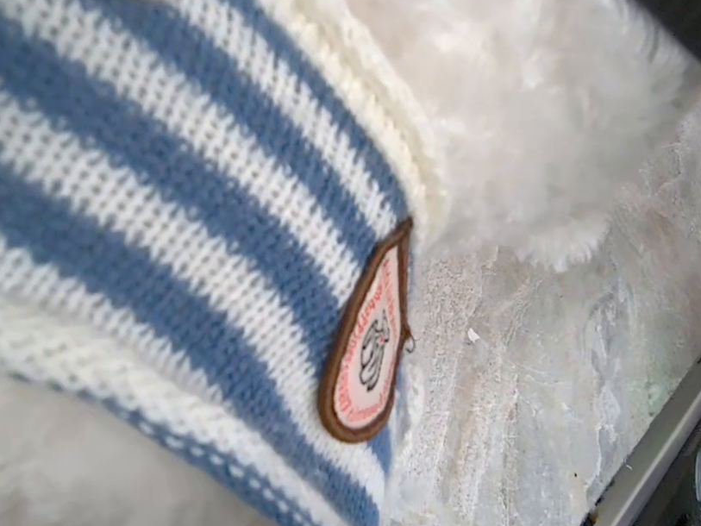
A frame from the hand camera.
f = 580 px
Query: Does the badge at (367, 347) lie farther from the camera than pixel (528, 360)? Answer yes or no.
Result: No
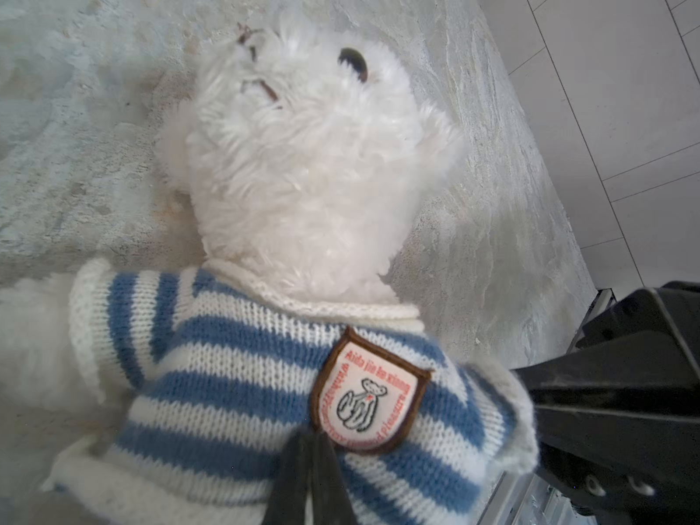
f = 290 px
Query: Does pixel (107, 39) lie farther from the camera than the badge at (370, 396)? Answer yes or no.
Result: Yes
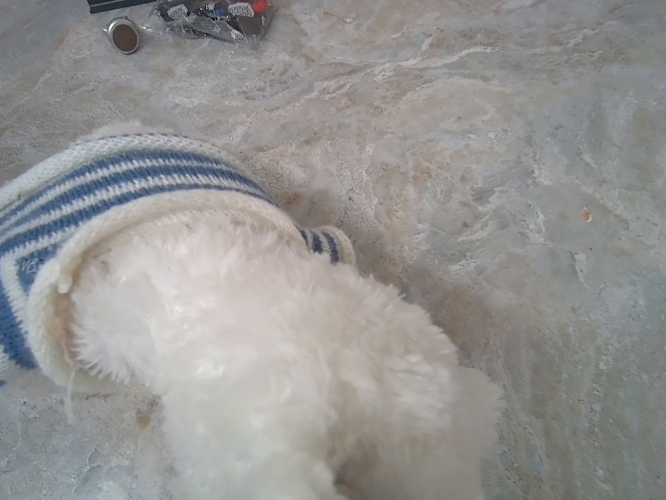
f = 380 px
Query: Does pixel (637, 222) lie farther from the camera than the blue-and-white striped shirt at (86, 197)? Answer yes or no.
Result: Yes
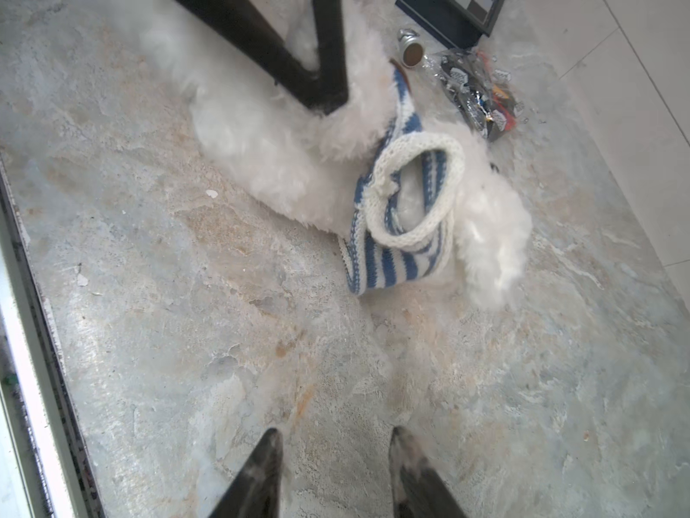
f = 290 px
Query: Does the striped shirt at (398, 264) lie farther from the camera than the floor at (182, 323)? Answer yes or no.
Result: No
